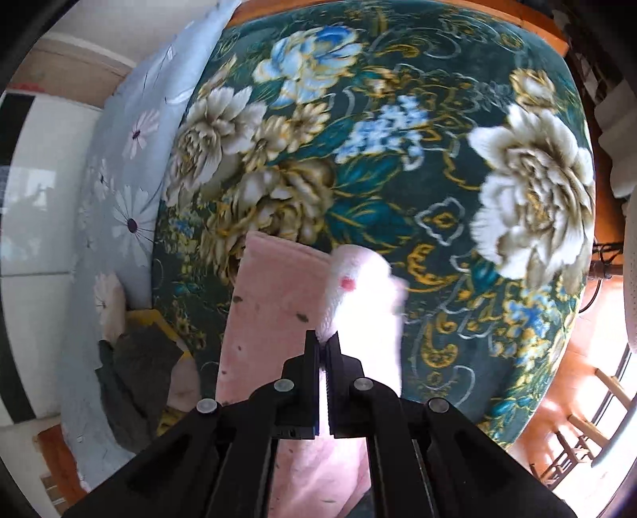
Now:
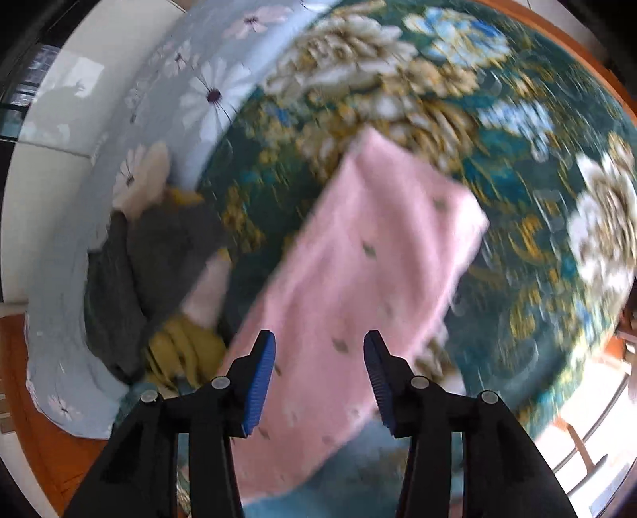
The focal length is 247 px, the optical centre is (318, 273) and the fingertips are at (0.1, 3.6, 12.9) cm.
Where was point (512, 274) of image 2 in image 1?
[411, 317]
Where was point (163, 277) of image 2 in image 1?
[145, 390]
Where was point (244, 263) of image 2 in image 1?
[201, 358]
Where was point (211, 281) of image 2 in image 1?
[183, 379]
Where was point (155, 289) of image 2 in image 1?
[143, 400]
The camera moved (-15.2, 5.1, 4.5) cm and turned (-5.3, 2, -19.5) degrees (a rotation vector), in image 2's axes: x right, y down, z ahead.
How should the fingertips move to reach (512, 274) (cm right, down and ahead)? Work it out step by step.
Match in image 1: (411, 317)
Lens distortion: too large to triangulate
Depth by eye ≈ 22.3 cm
Right of the camera ≈ 22.9 cm
Down from the camera ≈ 0.1 cm
Offset = (right, down, depth) - fingertips = (22.9, 0.1, 22.3) - (0.1, 3.6, 12.9) = (22.8, -3.5, 9.4) cm
Between the fingers? no
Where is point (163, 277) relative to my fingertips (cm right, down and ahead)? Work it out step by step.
Match in image 1: (145, 390)
Lens distortion: too large to triangulate
Depth by eye ≈ 24.9 cm
Right of the camera ≈ -18.2 cm
Down from the camera ≈ 0.4 cm
Offset = (right, down, depth) - fingertips = (-18.2, 0.4, 24.9) - (0.1, 3.6, 12.9) = (-18.3, -3.2, 12.0) cm
Between the fingers? no
